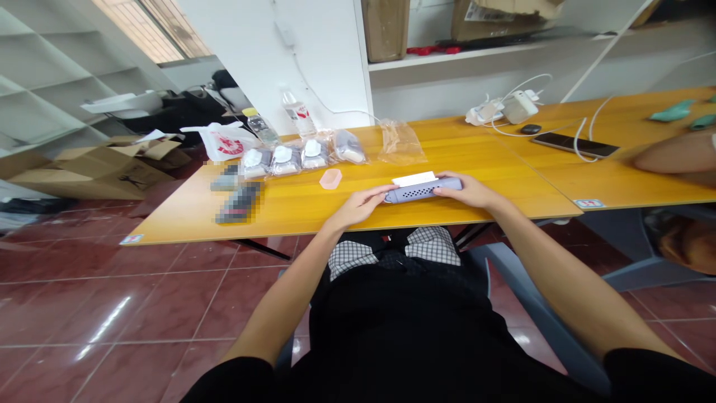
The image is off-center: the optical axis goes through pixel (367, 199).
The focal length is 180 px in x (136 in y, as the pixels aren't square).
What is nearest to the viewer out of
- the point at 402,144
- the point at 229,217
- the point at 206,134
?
the point at 229,217

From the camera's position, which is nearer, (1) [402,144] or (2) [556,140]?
(1) [402,144]

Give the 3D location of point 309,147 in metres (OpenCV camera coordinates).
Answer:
(-0.174, -0.206, 0.534)

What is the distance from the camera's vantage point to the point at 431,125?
678mm

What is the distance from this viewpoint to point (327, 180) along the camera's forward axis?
0.467 meters

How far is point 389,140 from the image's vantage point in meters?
0.594

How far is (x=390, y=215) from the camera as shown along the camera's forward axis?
1.275ft

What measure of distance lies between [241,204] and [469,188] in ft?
1.824

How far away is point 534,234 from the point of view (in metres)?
0.294

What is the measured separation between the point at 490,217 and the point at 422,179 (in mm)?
168

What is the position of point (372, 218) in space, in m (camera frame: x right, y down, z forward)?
(0.009, 0.056, 0.395)

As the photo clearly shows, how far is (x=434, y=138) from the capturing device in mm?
593

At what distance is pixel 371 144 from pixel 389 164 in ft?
0.807

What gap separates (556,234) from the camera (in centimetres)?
115.0

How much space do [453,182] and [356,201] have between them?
0.192 meters

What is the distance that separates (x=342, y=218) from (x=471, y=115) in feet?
2.133

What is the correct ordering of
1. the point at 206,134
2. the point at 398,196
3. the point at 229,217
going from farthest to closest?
the point at 206,134
the point at 229,217
the point at 398,196

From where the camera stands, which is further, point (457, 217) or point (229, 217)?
point (229, 217)

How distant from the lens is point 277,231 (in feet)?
1.344

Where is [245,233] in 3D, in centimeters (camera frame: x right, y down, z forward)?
(-28.5, 10.6, 41.4)

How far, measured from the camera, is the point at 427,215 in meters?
0.380

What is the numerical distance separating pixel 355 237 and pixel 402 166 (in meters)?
0.328

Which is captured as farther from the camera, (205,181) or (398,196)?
(205,181)
